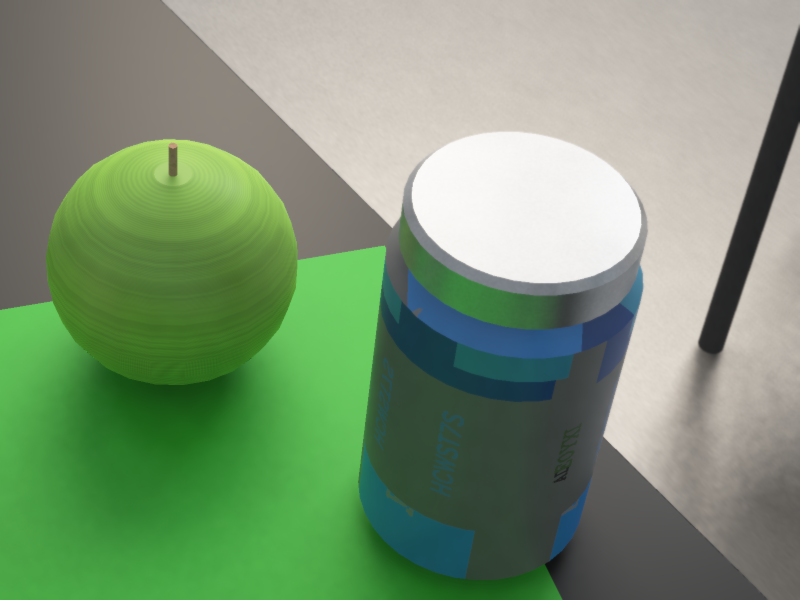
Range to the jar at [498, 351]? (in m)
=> ~0.37 metres
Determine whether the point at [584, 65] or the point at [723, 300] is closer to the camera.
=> the point at [723, 300]
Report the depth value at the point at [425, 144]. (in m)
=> ~1.91 metres
